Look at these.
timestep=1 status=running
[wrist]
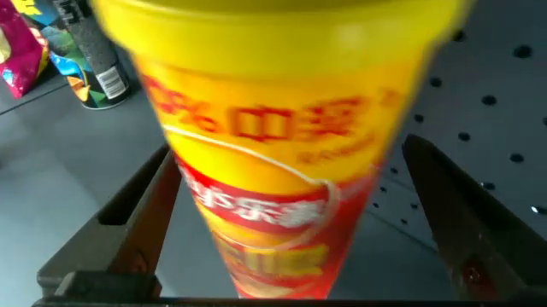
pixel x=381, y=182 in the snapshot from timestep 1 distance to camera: 22.3 cm
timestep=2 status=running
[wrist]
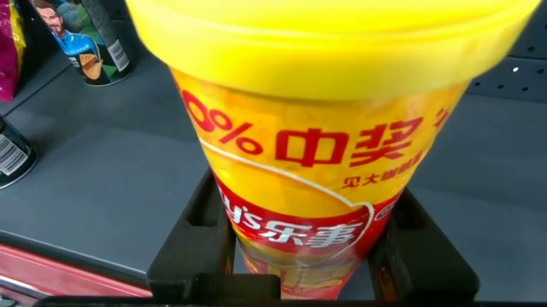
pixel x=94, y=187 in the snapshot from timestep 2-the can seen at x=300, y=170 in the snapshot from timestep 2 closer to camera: the can seen at x=300, y=170 in the snapshot from timestep 2
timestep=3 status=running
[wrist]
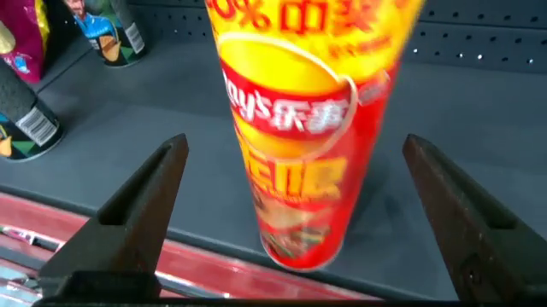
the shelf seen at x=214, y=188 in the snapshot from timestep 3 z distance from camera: 25.8 cm
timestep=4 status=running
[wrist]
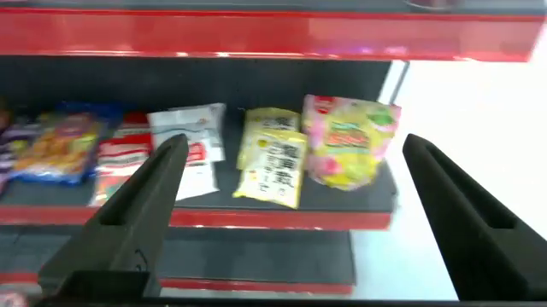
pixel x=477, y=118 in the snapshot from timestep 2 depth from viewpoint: 32.1 cm
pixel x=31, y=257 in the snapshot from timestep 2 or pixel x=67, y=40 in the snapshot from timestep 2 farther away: pixel x=67, y=40 in the snapshot from timestep 2
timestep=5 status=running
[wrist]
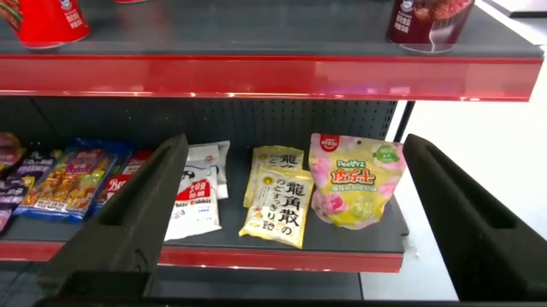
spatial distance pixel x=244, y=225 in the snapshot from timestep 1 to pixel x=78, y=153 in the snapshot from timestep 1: 30.6 cm
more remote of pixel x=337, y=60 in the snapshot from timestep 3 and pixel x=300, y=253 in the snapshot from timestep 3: pixel x=300, y=253 in the snapshot from timestep 3
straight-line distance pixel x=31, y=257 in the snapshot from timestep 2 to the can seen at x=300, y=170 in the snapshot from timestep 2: 28.1 cm
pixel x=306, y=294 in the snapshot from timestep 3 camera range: 19.5 cm
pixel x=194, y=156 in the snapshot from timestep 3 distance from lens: 28.5 cm
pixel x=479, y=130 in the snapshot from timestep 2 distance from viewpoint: 30.9 cm
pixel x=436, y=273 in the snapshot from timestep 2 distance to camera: 7.0 cm
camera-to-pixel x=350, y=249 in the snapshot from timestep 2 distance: 8.1 cm
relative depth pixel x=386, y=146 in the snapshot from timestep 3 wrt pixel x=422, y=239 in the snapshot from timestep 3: 6.2 cm
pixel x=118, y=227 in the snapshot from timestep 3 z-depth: 7.6 cm
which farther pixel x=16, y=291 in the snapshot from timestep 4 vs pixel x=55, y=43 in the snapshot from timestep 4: pixel x=16, y=291 in the snapshot from timestep 4
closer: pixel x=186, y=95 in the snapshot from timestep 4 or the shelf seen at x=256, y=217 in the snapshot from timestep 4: the shelf seen at x=256, y=217 in the snapshot from timestep 4
